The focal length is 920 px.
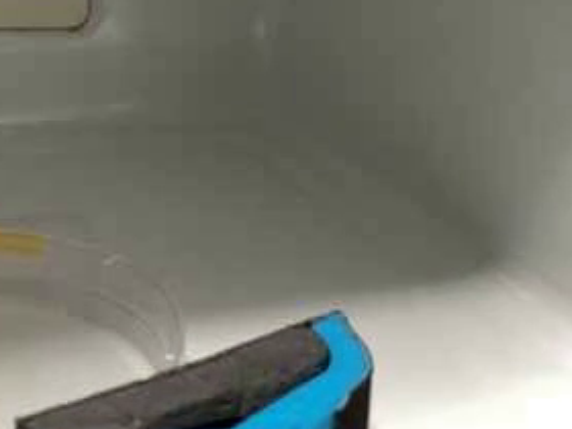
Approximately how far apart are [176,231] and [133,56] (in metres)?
0.112

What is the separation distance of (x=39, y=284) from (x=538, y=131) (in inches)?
5.67

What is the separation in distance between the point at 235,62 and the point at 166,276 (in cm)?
15.7

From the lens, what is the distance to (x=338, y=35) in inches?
13.93

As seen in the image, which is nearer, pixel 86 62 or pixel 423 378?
pixel 423 378

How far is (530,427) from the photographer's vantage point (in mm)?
209

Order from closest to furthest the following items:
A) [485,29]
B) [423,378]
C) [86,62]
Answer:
[423,378] → [485,29] → [86,62]

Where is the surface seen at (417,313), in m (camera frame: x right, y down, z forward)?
(0.036, 0.027, 0.254)

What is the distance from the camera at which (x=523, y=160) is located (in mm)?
271

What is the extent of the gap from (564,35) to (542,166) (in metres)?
0.036

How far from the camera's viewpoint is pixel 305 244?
11.38 inches

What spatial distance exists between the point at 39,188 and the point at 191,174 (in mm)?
56

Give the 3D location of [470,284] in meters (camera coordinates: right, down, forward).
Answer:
(0.054, 0.021, 0.273)

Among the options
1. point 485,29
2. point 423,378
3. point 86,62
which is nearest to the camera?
point 423,378

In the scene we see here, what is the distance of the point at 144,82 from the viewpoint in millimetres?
378

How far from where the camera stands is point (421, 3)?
0.308m

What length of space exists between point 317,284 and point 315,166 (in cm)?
9.7

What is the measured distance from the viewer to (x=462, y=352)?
23.7cm

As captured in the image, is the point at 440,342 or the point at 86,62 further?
the point at 86,62

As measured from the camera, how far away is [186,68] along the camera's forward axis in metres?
0.384

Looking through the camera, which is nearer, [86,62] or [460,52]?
[460,52]

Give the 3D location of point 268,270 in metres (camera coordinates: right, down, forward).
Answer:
(-0.005, 0.017, 0.271)

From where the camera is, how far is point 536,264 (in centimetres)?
26.8
